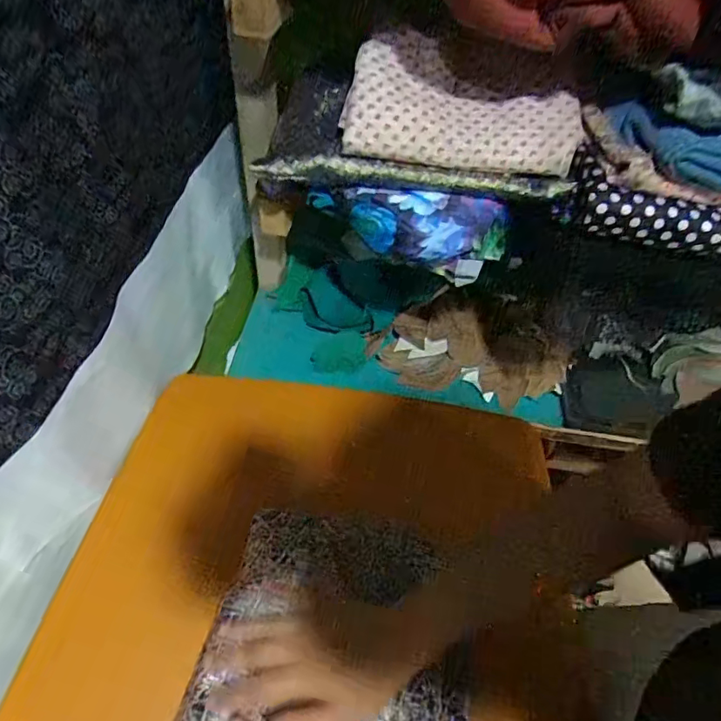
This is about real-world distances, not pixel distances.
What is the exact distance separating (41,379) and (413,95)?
451 millimetres

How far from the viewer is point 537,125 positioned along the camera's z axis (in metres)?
0.538

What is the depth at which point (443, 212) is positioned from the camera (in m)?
0.563

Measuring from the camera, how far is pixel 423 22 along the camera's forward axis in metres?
0.521

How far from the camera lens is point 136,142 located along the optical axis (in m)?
0.514

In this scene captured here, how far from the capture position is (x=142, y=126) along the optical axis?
52.4 cm

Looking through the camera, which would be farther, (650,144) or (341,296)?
(341,296)

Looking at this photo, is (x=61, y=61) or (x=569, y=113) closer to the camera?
(x=61, y=61)

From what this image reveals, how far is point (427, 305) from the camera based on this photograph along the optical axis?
866 millimetres

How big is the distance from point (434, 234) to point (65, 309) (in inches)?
14.43

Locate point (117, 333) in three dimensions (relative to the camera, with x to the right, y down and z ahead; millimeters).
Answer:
(-280, -32, 590)

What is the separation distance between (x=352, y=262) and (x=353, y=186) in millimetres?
259

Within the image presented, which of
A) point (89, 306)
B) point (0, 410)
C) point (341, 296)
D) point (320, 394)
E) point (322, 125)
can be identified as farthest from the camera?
point (341, 296)

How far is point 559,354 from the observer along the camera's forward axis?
79.2 cm

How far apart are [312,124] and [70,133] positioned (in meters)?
0.265

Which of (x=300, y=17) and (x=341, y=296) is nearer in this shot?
(x=300, y=17)

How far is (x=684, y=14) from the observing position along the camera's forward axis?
18.07 inches

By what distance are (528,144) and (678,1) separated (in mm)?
161

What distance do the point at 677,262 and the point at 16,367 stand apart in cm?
63.5

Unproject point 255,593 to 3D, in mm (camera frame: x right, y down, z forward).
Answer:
(-90, 199, 436)

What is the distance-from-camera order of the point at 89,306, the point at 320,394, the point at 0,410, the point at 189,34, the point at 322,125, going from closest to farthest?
the point at 0,410, the point at 89,306, the point at 189,34, the point at 322,125, the point at 320,394

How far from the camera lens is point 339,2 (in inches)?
19.71

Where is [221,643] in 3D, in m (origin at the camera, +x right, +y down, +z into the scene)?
(-0.113, 0.231, 0.417)
